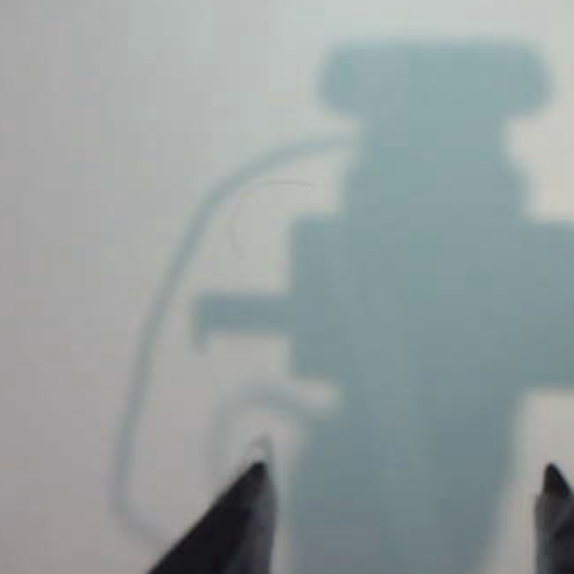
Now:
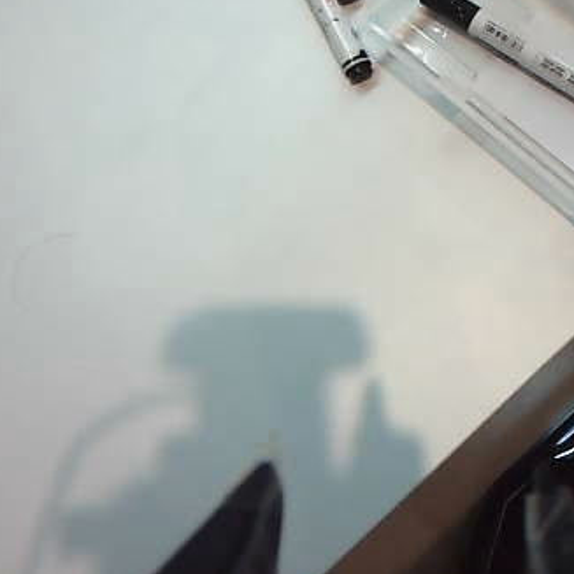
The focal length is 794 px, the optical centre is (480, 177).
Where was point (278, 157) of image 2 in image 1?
[562, 150]
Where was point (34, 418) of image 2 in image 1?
[231, 372]
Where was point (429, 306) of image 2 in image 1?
out of view
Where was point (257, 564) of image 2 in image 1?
on the gripper
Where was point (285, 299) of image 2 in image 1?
[526, 330]
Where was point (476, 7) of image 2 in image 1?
out of view
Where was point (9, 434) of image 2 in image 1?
[204, 380]
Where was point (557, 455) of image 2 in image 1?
out of view
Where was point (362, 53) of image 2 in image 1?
out of view
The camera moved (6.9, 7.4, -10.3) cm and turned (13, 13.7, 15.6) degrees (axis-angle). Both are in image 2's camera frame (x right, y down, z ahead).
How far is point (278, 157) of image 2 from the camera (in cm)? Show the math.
In image 1: (562, 150)
Lens distortion: small
With the camera's turn undone = (562, 150) rotated by (-13, -13.7, -15.6) degrees = (387, 336)
Parallax in y = 336 - 157 = 179 px
Pixels from centre = 336 - 177 = 159 px
Depth = (focal length * move down - pixels from centre * move ahead) / parallax = (794 * 7.4 - 159 * (-10.3)) / 179 = (5875.6 - (-1637.7)) / 179 = 7513.3 / 179 = 42.0 cm
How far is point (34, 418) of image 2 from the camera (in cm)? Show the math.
In image 1: (231, 372)
Lens distortion: small
With the camera's turn undone = (231, 372) rotated by (-13, -13.7, -15.6) degrees = (69, 718)
Parallax in y = 718 - 418 = 300 px
Pixels from centre = 718 - 177 = 541 px
Depth = (focal length * move down - pixels from centre * move ahead) / parallax = (794 * 7.4 - 541 * (-10.3)) / 300 = (5875.6 - (-5572.3)) / 300 = 11447.9 / 300 = 38.2 cm
